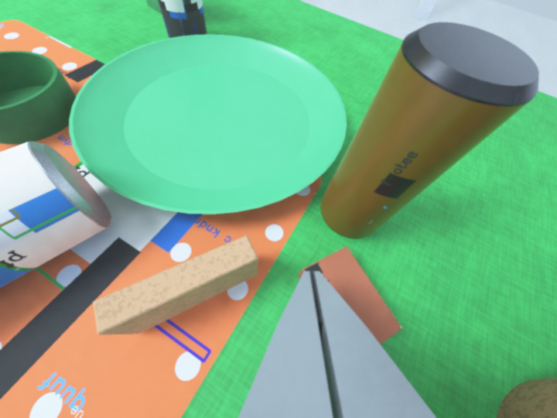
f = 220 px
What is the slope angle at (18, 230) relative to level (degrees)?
Approximately 60°

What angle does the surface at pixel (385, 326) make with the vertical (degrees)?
Approximately 90°

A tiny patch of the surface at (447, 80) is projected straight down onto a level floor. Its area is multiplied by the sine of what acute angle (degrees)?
Approximately 45°

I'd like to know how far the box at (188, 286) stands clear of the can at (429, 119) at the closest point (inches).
Approximately 2.8 inches

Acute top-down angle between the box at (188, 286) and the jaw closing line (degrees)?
Approximately 29°

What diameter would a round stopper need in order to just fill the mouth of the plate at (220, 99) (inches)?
Approximately 10.0 inches

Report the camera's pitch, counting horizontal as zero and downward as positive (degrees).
Approximately 60°

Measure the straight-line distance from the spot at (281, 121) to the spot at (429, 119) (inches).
Approximately 6.9 inches

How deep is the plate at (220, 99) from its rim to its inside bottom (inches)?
Approximately 0.7 inches

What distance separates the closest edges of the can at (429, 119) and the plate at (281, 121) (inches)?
Approximately 0.4 inches

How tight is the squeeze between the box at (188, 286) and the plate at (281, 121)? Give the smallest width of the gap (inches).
Approximately 1.1 inches

